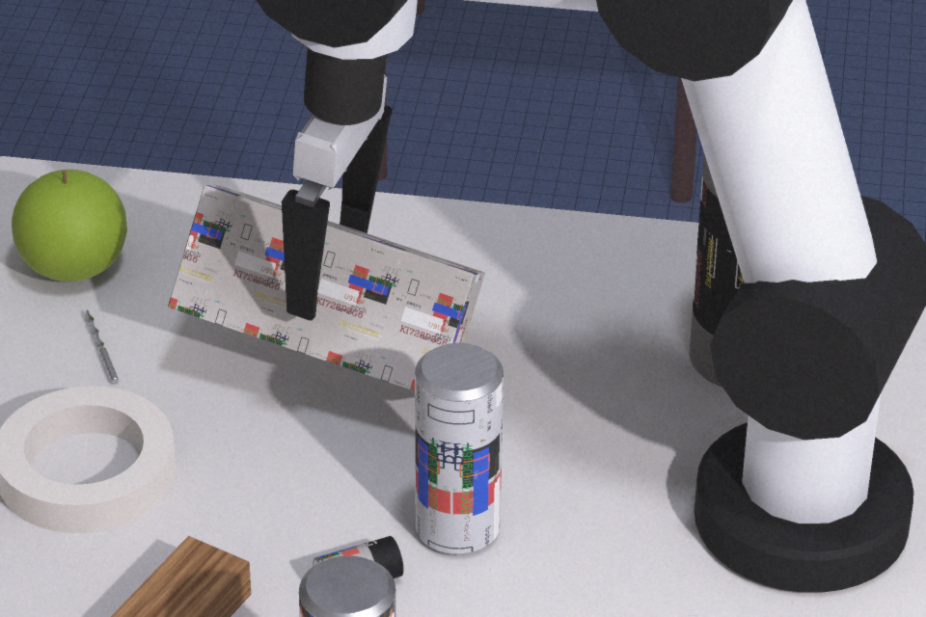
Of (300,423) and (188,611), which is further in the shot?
(300,423)

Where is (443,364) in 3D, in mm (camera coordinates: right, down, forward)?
(-12, 34, 1677)

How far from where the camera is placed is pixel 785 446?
1.684 meters

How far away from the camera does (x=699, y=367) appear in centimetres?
187.7

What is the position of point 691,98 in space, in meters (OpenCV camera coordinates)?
(0.128, -0.118, 1.577)

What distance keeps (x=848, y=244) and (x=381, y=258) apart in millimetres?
335

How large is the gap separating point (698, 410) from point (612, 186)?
1641 millimetres

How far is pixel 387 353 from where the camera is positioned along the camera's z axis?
5.904ft

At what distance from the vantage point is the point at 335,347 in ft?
5.929

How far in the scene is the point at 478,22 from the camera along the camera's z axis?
3.764 meters

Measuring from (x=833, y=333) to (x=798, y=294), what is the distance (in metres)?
0.030

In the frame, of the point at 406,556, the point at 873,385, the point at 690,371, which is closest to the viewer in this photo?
the point at 873,385

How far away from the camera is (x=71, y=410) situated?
1.814 meters

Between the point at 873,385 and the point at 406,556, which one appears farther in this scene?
the point at 406,556

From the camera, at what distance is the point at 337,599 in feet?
4.995

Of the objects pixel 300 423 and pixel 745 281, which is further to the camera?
pixel 300 423

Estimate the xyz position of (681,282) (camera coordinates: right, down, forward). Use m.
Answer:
(0.152, -0.018, 1.956)

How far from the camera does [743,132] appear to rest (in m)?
1.560

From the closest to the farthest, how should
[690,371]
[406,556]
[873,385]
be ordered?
1. [873,385]
2. [406,556]
3. [690,371]

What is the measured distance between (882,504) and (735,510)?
9.1 cm

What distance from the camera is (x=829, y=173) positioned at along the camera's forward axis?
5.190 feet

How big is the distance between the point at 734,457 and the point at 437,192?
1.731 meters

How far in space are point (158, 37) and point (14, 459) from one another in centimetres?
201.4
